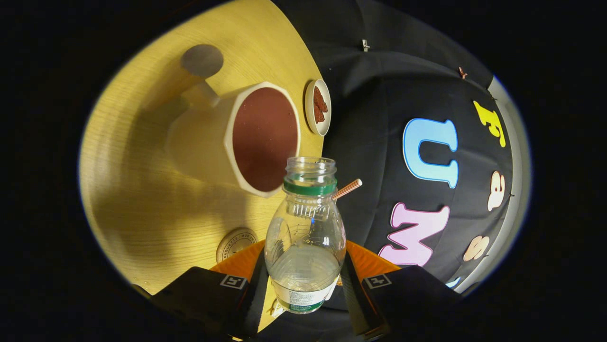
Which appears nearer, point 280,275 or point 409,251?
point 280,275

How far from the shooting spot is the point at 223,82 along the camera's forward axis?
15.4cm

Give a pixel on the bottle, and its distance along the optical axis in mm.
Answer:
(305, 238), 90 mm

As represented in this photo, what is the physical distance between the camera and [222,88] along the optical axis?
0.515ft

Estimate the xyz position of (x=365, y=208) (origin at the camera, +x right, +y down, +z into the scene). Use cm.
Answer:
(21.3, 13.3, 53.9)

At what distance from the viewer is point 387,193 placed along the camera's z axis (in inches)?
20.38

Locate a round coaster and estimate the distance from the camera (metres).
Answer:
[235, 242], 0.195 metres

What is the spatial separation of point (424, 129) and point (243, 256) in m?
0.717

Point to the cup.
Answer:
[247,137]

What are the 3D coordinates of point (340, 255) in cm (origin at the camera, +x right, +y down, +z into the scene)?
(2.3, 6.3, 9.6)

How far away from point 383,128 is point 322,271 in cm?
62.0

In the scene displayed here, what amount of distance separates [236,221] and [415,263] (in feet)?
2.282

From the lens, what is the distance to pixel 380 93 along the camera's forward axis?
562mm

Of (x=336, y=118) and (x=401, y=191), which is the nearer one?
(x=401, y=191)

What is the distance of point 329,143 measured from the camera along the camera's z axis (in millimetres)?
615

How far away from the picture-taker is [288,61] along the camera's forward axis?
28.5 cm

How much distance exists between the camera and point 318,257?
8.9 cm

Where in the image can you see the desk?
(142, 190)

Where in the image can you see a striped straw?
(346, 189)

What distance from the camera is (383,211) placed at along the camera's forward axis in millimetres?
514

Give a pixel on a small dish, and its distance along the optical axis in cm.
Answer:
(317, 107), 44.1 cm

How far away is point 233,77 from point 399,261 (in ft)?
2.630
